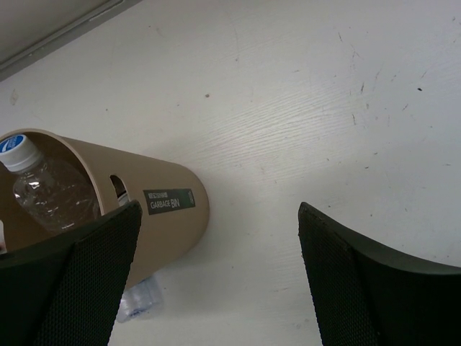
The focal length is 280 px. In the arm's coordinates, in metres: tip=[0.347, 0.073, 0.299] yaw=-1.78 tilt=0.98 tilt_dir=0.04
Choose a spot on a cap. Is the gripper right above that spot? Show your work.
Cap: pixel (19, 153)
Where the gripper would land: (293, 197)
Gap right in the image ≈ -0.206 m
Gap up in the image ≈ 0.042 m
Image right, in the arm's axes = (cos(yaw), sin(yaw)) = (cos(-1.78), sin(-1.78)) = (-0.208, -0.978)
Image up, in the arm's axes = (-sin(yaw), cos(yaw)) = (0.978, -0.208)
Move = gap right × image right + gap up × image up = -0.206 × (-0.208, -0.978) + 0.042 × (0.978, -0.208) = (0.084, 0.193) m
Target = tip + move = (0.347, 0.073) + (0.084, 0.193) = (0.431, 0.266) m
Length of the move = √(0.084² + 0.193²) = 0.210 m
Lined up (within 0.02 m)? 0.210 ≥ 0.02, so no
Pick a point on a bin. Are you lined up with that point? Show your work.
Bin: pixel (170, 192)
Where the gripper would land: (293, 197)
Gap right in the image ≈ -0.130 m
Gap up in the image ≈ 0.007 m
Image right, in the arm's axes = (cos(yaw), sin(yaw)) = (cos(-1.78), sin(-1.78)) = (-0.208, -0.978)
Image up, in the arm's axes = (-sin(yaw), cos(yaw)) = (0.978, -0.208)
Move = gap right × image right + gap up × image up = -0.130 × (-0.208, -0.978) + 0.007 × (0.978, -0.208) = (0.034, 0.126) m
Target = tip + move = (0.347, 0.073) + (0.034, 0.126) = (0.381, 0.199) m
Length of the move = √(0.034² + 0.126²) = 0.131 m
Lined up (within 0.02 m)? 0.131 ≥ 0.02, so no
